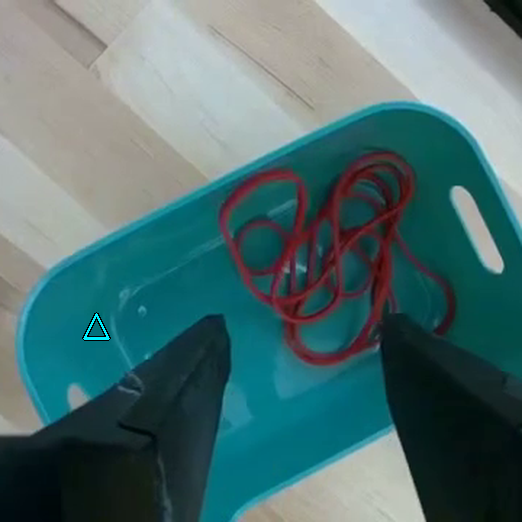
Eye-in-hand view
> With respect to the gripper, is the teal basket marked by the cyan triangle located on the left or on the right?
That's left.
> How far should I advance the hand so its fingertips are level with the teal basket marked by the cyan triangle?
68 mm forward.
